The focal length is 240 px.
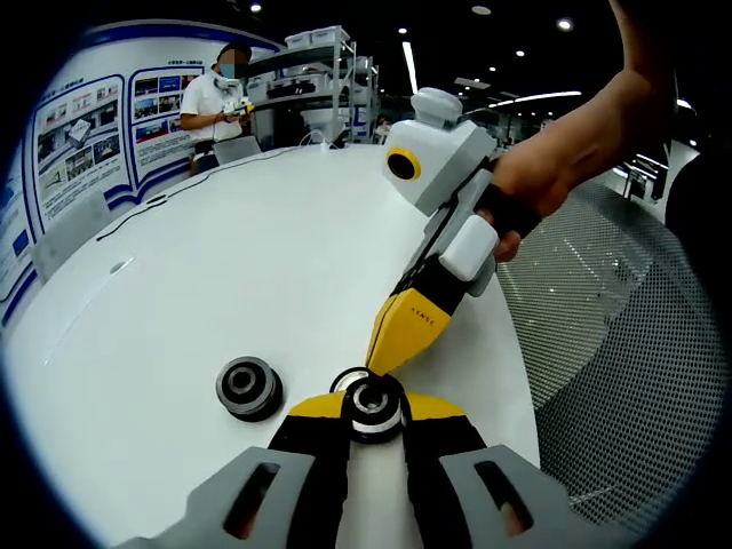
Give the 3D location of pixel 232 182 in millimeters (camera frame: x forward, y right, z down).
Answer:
(649, -450, -320)

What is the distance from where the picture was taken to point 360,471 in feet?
0.340

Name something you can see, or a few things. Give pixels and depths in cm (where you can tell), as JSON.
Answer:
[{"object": "rubber ring", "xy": [345, 379]}, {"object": "small metal wheel", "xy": [374, 410], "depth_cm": 11.8}]

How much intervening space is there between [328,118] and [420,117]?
2581 millimetres

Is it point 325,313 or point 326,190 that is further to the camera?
point 326,190

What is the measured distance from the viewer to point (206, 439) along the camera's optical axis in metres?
0.104

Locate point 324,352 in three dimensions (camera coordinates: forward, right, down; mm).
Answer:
(172, -35, 53)

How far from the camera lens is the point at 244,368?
13.2cm

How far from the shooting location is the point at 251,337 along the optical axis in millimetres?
178

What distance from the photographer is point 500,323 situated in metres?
0.197

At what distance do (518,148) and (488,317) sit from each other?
5.90 inches

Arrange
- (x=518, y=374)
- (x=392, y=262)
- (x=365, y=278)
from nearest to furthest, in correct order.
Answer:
(x=518, y=374) → (x=365, y=278) → (x=392, y=262)

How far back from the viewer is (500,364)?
0.162 metres

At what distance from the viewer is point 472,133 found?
12.9cm

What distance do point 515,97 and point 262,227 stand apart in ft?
21.756

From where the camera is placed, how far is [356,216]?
0.377 meters

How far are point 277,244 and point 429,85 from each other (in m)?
5.990

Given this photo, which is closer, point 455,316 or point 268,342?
point 268,342
